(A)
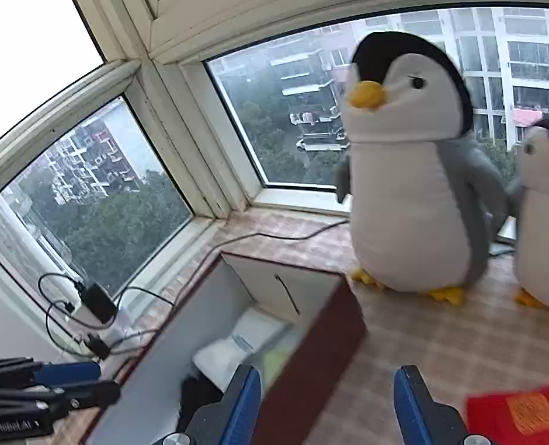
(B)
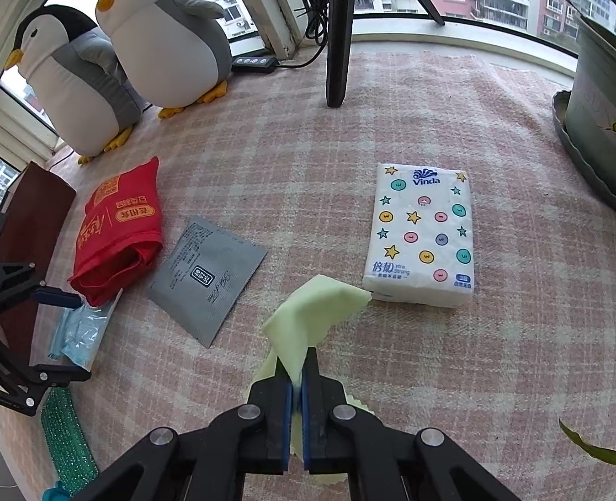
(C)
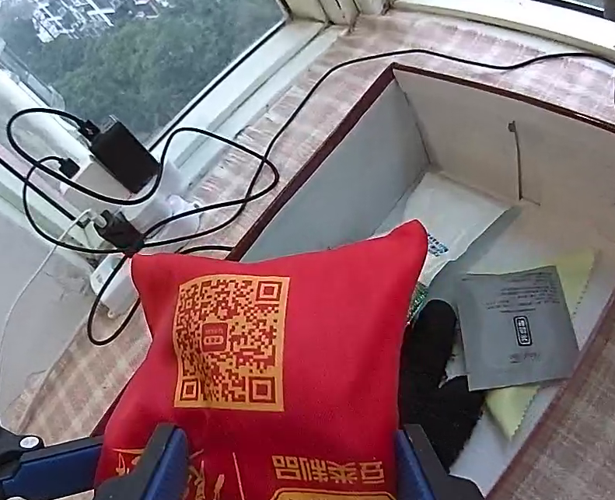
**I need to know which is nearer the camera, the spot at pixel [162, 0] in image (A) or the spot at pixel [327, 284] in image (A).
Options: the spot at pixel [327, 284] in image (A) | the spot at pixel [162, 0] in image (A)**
the spot at pixel [327, 284] in image (A)

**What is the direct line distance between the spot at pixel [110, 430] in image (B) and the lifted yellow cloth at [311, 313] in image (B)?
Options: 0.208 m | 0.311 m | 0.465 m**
0.208 m

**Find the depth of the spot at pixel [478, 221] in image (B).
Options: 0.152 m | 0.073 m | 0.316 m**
0.152 m

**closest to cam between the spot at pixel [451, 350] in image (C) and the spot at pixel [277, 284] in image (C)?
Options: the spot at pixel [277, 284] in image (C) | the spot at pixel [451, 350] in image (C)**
the spot at pixel [277, 284] in image (C)

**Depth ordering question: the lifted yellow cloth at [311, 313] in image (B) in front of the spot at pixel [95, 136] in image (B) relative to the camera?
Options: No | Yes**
Yes

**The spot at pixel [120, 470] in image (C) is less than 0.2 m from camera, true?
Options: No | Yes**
Yes

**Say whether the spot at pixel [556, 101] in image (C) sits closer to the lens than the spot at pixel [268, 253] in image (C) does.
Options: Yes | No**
No

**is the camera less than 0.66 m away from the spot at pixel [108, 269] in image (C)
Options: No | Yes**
Yes

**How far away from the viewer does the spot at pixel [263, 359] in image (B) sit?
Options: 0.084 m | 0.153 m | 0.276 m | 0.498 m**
0.153 m

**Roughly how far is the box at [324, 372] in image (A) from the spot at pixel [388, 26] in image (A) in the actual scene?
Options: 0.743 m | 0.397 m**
0.397 m

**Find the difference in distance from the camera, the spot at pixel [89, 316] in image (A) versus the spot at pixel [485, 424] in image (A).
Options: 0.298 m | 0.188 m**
0.298 m

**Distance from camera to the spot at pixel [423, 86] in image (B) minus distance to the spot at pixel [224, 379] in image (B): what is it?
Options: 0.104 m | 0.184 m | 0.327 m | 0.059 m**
0.059 m

